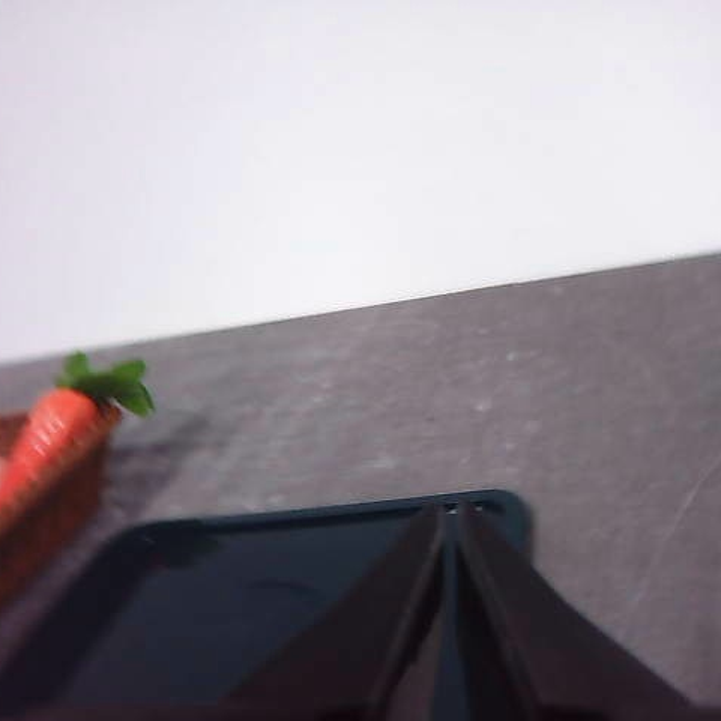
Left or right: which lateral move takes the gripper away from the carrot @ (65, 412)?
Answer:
right
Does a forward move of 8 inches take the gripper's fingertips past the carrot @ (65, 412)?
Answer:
nope
